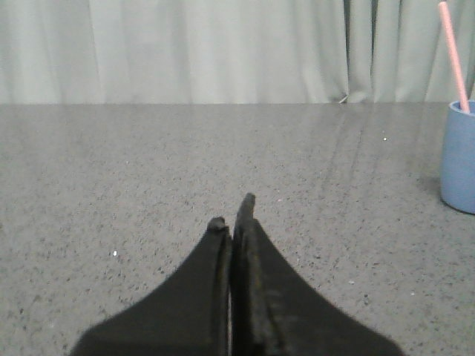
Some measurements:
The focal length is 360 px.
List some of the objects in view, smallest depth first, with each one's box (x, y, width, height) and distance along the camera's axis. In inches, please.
1. blue cup: [440, 100, 35, 114]; 14.6 in
2. pink straw: [438, 1, 32, 112]; 15.0 in
3. white curtain: [0, 0, 475, 103]; 28.3 in

